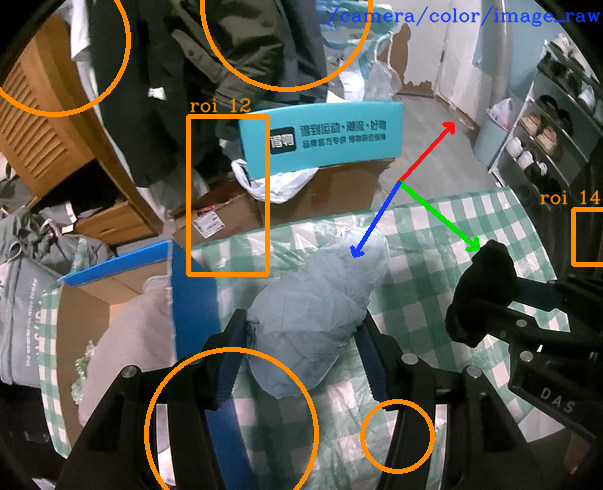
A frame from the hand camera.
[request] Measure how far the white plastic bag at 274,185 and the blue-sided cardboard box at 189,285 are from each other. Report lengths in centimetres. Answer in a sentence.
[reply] Between the white plastic bag at 274,185 and the blue-sided cardboard box at 189,285, the distance is 30.2 cm.
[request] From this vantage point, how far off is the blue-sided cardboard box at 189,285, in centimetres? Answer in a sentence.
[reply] Judging by eye, the blue-sided cardboard box at 189,285 is 21.0 cm from the camera.
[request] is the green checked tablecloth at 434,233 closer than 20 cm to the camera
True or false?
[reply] False.
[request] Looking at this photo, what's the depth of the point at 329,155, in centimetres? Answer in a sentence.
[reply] In this image, the depth of the point at 329,155 is roughly 44.2 cm.
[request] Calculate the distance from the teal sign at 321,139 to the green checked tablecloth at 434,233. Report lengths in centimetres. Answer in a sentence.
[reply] Measured point to point, the teal sign at 321,139 and the green checked tablecloth at 434,233 are 27.4 cm apart.
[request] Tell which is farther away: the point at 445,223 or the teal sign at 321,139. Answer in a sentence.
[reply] Given the point at 445,223 and the teal sign at 321,139, the farther one from the lens is the teal sign at 321,139.
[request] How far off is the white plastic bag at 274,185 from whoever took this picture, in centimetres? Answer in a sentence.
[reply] Seen from the camera, the white plastic bag at 274,185 lies at a depth of 45.1 cm.
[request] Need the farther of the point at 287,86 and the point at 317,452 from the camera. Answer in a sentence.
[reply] From the camera's viewpoint, the farther of the point at 287,86 and the point at 317,452 is the point at 287,86.
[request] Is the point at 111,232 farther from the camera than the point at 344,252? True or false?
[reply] True.
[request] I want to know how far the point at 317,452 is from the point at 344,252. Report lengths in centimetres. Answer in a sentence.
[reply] The 3D distance between the point at 317,452 and the point at 344,252 comes to 23.8 cm.
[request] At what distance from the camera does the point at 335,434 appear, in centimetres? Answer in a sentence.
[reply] The camera sees the point at 335,434 at a depth of 20.1 cm.
